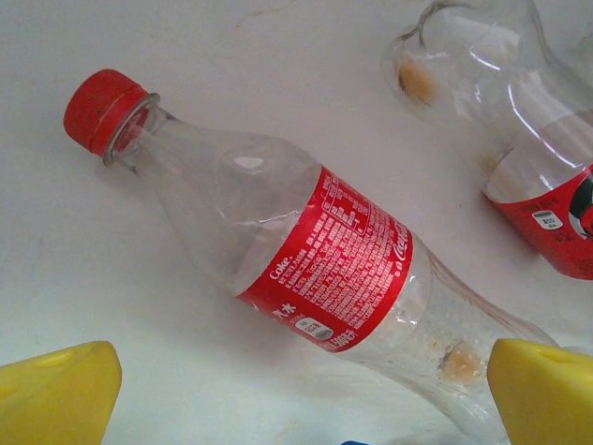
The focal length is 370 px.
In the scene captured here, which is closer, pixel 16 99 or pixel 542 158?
pixel 16 99

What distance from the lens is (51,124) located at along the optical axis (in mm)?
154

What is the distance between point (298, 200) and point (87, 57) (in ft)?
0.396

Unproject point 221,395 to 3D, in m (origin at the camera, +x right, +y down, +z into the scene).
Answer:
(-0.033, 0.077, 0.163)

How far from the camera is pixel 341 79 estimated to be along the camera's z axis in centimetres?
20.5

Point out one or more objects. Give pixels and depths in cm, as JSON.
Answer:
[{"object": "red-labelled bottle", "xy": [324, 252], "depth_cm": 12.2}]

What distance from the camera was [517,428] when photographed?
0.082m

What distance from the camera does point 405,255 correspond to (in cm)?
13.4

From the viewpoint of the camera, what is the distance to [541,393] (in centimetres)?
7.4

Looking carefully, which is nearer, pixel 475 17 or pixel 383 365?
pixel 383 365

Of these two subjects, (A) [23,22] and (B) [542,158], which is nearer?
(A) [23,22]

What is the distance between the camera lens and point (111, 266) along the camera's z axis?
0.155 m

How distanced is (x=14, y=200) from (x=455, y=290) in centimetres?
17.9

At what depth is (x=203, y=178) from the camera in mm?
127

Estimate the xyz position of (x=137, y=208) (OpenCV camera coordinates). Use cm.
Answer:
(-7.0, -0.6, 16.1)

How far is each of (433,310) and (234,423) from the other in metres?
0.101

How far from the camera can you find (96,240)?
0.506 feet

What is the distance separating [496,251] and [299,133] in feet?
0.467
